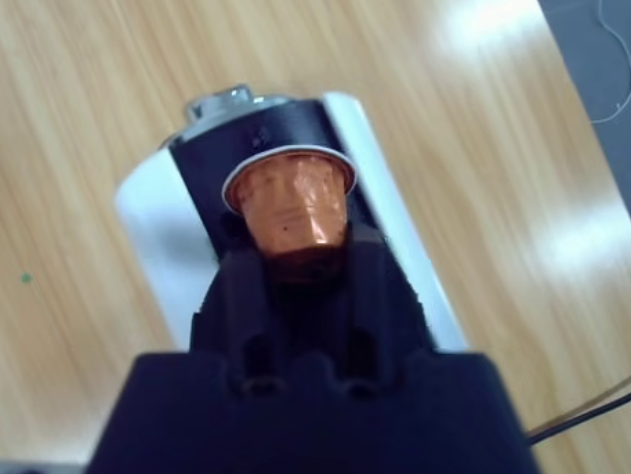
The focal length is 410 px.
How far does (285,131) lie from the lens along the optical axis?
0.414 ft

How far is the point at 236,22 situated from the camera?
356 mm

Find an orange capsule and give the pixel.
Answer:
[290,203]

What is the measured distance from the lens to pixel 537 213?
399 mm

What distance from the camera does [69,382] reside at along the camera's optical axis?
0.294m

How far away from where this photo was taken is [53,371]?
293 millimetres

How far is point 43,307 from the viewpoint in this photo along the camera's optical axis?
0.975ft

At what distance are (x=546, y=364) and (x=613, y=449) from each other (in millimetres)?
113

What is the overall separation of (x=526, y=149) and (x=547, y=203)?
0.056 metres

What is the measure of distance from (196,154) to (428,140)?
304 mm

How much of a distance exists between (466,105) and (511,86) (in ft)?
0.184

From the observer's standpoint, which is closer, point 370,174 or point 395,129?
point 370,174

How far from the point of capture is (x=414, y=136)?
38.1 centimetres

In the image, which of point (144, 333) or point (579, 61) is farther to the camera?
point (579, 61)

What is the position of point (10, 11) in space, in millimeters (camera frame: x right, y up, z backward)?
(-236, 174, -317)

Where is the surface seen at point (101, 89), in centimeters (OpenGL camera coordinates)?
(-16.8, 11.6, -32.5)

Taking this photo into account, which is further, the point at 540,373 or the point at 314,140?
the point at 540,373

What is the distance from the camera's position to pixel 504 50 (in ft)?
1.355
